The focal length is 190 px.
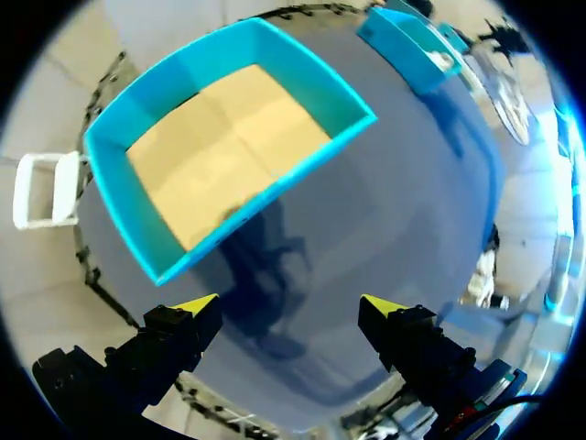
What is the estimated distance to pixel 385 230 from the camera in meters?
0.393

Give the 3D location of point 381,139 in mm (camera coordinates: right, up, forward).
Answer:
(212, 199, 390)

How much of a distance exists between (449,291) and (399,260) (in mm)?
293

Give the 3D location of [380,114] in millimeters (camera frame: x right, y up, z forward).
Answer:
(223, 276, 391)

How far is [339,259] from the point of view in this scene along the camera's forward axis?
1.229 feet

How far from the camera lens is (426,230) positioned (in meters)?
0.418

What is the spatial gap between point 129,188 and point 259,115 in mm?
280

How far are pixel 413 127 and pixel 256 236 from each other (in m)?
0.500

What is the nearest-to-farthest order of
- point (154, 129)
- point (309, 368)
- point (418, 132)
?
1. point (154, 129)
2. point (309, 368)
3. point (418, 132)

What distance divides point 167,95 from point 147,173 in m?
0.160

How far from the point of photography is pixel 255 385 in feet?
1.147

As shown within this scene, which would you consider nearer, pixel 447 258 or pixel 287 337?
pixel 287 337

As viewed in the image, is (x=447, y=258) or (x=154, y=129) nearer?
(x=154, y=129)

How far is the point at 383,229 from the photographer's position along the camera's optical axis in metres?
0.392

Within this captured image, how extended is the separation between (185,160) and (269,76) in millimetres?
257

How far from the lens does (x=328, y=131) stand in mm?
349

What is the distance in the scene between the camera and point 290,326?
0.361 metres

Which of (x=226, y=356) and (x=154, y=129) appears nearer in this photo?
(x=154, y=129)

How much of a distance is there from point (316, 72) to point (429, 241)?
47.6 cm

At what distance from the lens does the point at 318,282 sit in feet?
1.208

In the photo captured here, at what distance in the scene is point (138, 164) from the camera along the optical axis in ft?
0.961

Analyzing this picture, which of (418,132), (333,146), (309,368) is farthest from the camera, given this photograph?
(418,132)

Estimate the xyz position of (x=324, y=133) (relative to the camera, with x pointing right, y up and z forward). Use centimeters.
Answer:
(6.8, 18.6, 36.1)
